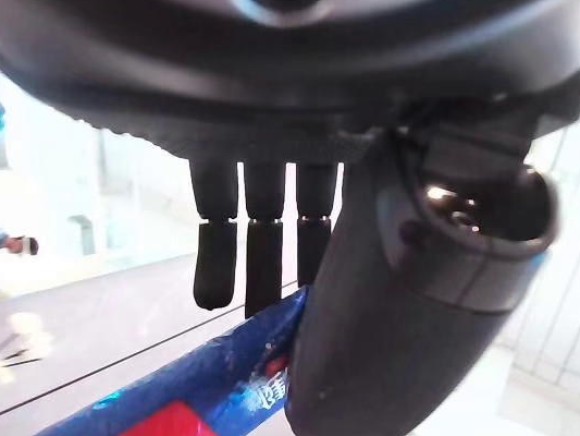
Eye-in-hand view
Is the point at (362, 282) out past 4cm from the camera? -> yes
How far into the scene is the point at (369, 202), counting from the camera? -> 5.8cm.
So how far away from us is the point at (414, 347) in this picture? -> 5.9cm, roughly.
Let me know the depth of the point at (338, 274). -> About 6.5cm from the camera.
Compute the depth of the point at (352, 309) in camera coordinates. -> Roughly 6.3cm from the viewpoint.
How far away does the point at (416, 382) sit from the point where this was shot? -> Approximately 6.2cm.
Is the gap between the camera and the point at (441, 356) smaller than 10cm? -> yes
